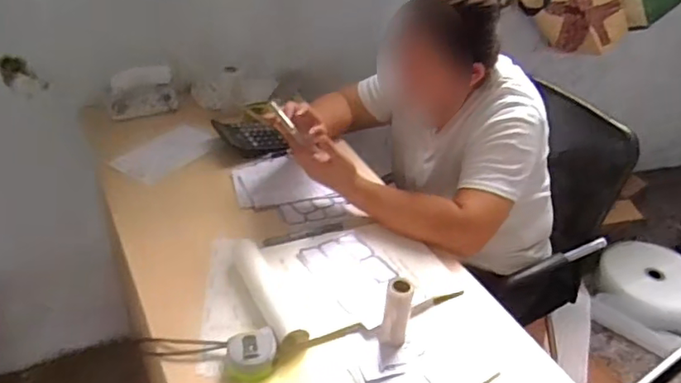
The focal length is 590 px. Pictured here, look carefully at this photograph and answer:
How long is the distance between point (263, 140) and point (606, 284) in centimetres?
145.4

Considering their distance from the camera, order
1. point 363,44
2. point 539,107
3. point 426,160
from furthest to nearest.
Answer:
point 363,44 > point 426,160 > point 539,107

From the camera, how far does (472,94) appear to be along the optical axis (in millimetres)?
1128

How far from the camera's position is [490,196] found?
102.7cm

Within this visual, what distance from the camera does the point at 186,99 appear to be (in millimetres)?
1307

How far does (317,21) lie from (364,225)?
0.651 metres

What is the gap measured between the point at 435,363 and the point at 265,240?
1.126ft

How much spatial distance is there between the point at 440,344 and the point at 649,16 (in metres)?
1.401

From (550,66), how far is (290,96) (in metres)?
1.070

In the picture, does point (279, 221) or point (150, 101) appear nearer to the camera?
point (279, 221)

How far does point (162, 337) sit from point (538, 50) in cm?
165.3

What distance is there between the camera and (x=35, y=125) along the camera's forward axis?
4.900 feet

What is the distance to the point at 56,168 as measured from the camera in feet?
5.133

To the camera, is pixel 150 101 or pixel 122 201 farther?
pixel 150 101

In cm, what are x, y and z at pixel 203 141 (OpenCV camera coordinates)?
(-27.0, -9.9, 119.3)

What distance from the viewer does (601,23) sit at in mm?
1707

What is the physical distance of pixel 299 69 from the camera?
148.5cm

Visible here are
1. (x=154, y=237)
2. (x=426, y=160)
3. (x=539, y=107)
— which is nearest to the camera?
(x=154, y=237)

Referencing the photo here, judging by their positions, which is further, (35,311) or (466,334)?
(35,311)

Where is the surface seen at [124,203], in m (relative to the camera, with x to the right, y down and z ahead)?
(-0.376, 0.022, 1.056)

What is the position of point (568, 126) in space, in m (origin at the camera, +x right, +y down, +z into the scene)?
(0.879, -0.252, 2.211)

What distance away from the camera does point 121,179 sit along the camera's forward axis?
3.606 feet

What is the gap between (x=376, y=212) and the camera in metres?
1.019
